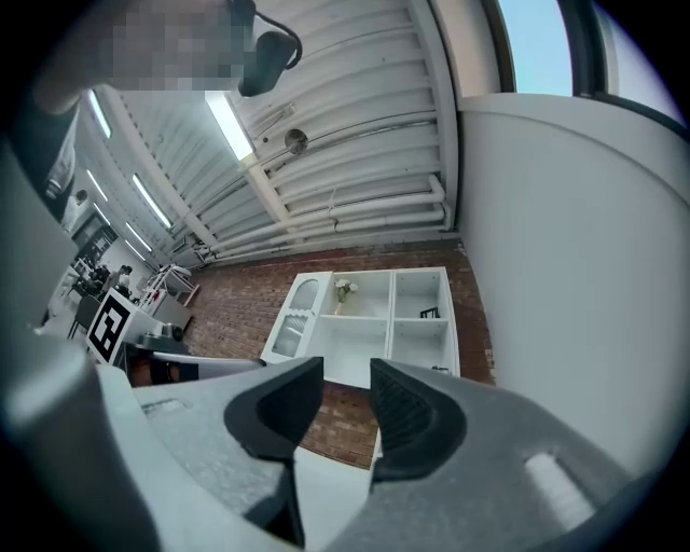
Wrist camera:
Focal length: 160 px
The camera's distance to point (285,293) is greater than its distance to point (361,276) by 0.59 metres.
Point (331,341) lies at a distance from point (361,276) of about 0.49 metres.
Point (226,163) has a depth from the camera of 1.67 metres.
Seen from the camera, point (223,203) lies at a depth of 2.20 metres.
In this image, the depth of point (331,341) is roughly 1.06 metres.
